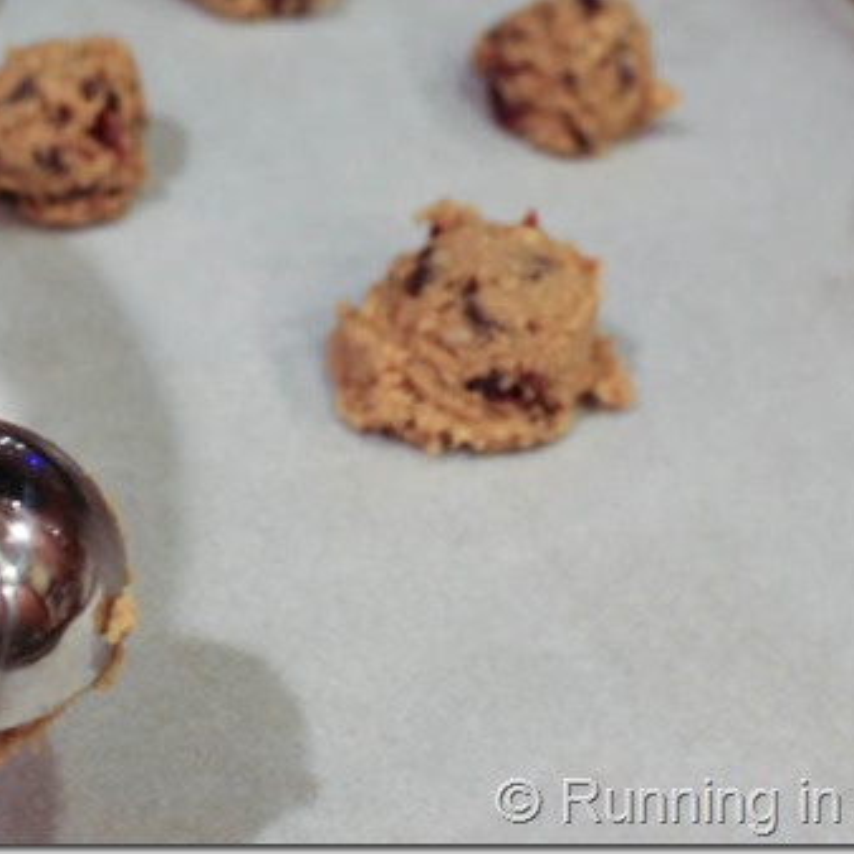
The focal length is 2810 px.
deeper object, pixel (x=3, y=554) vs pixel (x=84, y=120) = Pixel (x=84, y=120)
pixel (x=317, y=352) distance from viewpoint = 0.434 m
the cookie dough ball at (x=476, y=339) ↔ pixel (x=799, y=375) distance = 0.055 m
pixel (x=3, y=554) distance from pixel (x=317, y=352) = 0.116 m
the cookie dough ball at (x=476, y=339) depth value = 0.415 m
pixel (x=799, y=375) camera range = 0.434 m
